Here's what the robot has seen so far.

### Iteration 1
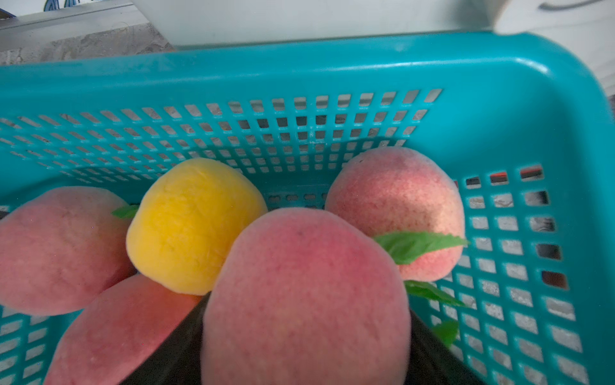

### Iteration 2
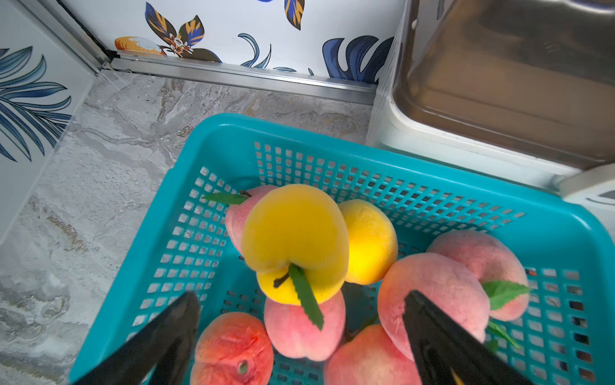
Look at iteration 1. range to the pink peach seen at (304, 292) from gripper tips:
3.7 cm
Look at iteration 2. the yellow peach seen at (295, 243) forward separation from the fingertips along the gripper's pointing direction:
3.9 cm
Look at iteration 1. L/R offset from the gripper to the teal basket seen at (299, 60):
0.1 cm left
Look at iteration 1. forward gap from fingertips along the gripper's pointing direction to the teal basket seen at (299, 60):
3.4 cm
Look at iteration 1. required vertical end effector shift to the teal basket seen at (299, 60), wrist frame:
9.0 cm up
